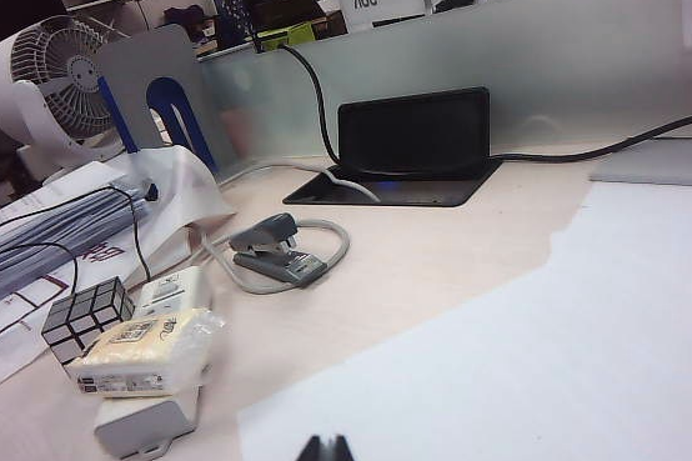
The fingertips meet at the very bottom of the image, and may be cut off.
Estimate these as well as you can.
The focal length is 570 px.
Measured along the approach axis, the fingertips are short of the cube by 11.0 inches.
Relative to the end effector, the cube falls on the left.
